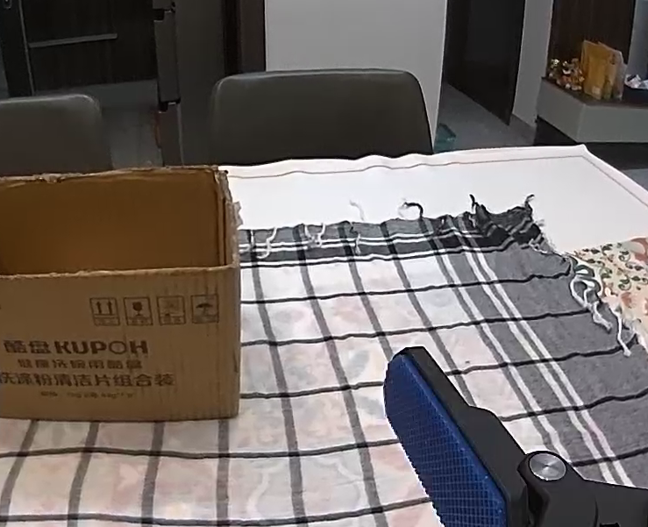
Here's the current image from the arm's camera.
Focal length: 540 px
z offset the spot at (409, 58) from the spot at (18, 44): 30 cm
estimated depth of the spot at (30, 105): 69 cm
point-to-point distance the spot at (152, 39)–the spot at (480, 468): 352 cm
